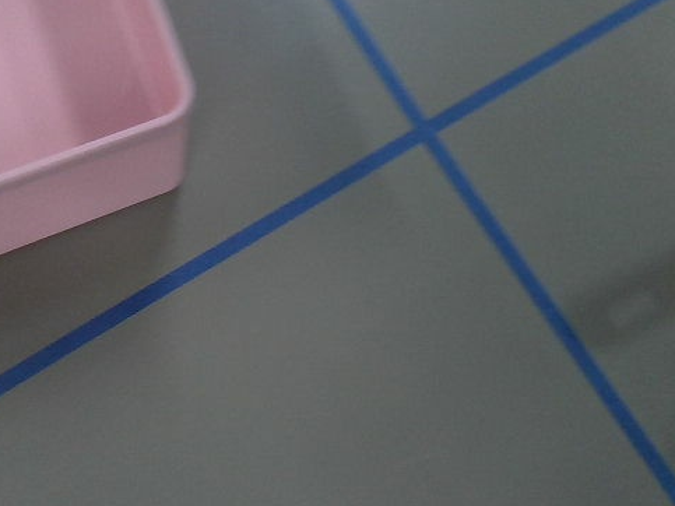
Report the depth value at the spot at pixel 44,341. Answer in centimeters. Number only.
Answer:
33.8
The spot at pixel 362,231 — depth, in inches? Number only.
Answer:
14.9
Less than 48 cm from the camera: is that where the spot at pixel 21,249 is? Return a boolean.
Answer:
True
